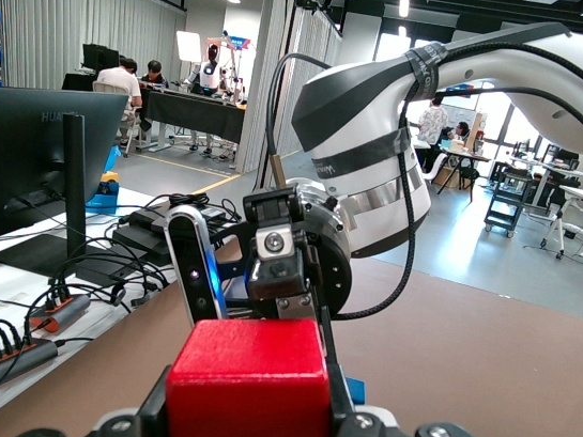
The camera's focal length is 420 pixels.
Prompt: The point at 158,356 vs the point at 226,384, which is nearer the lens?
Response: The point at 226,384.

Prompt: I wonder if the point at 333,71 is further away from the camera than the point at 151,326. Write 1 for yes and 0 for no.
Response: 0

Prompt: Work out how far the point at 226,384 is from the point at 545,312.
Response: 139.7 cm.

